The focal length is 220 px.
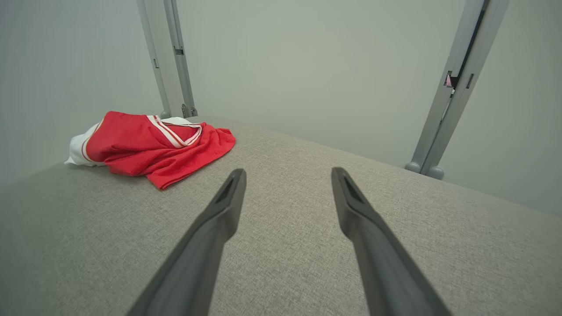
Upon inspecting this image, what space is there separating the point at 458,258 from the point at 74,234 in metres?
0.392

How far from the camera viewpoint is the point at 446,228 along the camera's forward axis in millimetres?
232

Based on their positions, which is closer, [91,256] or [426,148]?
[91,256]

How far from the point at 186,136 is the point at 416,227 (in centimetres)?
35.3

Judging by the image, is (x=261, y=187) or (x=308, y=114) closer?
(x=261, y=187)

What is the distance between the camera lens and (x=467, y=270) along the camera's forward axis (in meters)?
0.189

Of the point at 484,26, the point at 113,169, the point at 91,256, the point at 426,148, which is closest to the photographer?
the point at 91,256

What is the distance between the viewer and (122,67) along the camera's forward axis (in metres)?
0.679

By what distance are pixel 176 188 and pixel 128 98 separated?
0.620 metres

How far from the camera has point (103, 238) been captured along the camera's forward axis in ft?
0.716

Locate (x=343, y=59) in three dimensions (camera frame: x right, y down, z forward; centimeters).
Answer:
(15.8, -24.7, 54.6)

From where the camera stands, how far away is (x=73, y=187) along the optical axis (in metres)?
0.291

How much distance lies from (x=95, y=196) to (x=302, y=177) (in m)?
0.273

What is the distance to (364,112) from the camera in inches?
23.12

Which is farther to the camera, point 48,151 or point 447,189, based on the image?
point 48,151

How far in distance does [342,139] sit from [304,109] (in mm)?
147

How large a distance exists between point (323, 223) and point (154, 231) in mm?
179

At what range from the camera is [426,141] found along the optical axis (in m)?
0.549

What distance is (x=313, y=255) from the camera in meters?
0.202

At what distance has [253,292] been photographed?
17.6 cm

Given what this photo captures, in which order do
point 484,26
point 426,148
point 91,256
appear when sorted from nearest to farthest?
point 91,256, point 484,26, point 426,148

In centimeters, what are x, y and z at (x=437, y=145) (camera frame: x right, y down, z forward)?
(40.0, -3.0, 54.7)

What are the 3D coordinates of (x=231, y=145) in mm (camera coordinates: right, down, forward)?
(-87, -20, 377)
